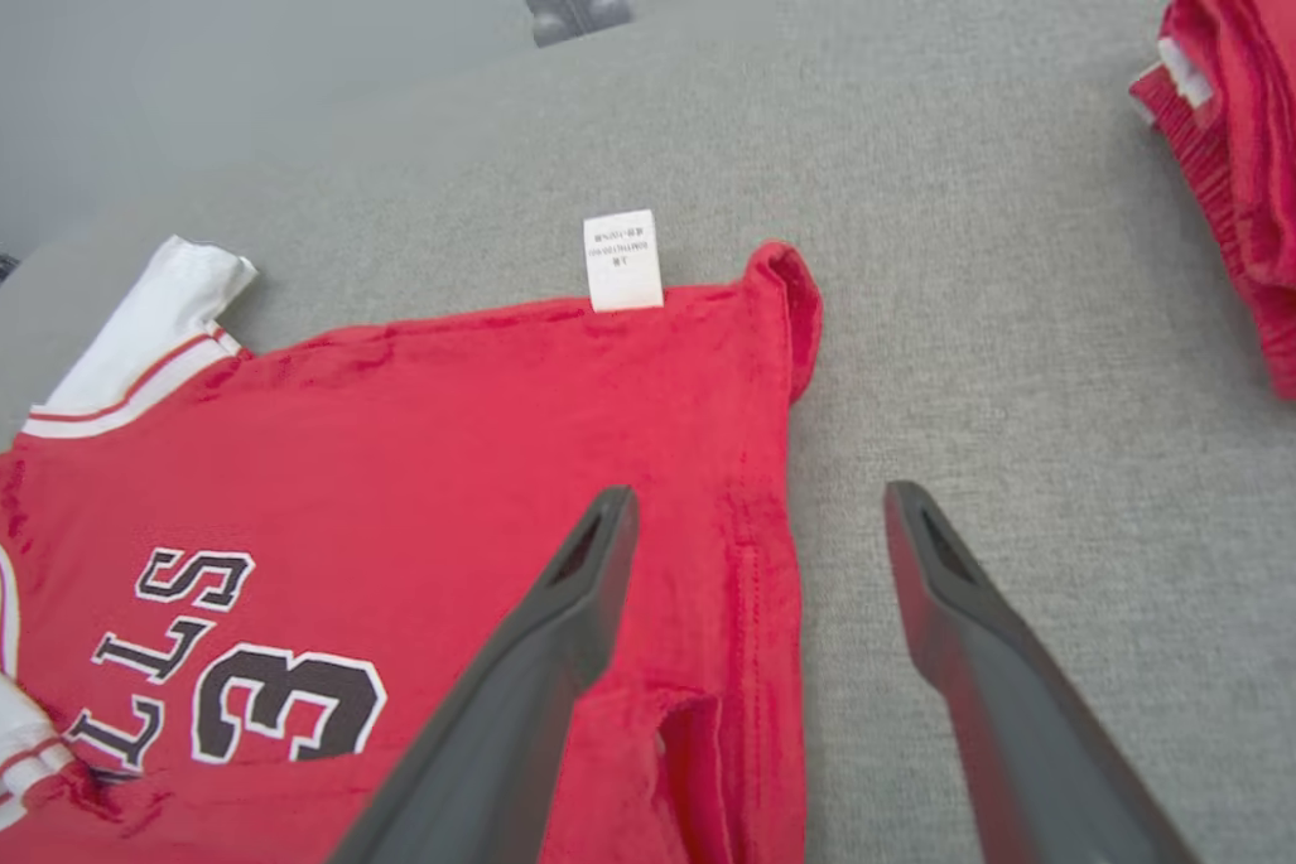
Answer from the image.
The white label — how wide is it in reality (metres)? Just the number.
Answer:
0.026
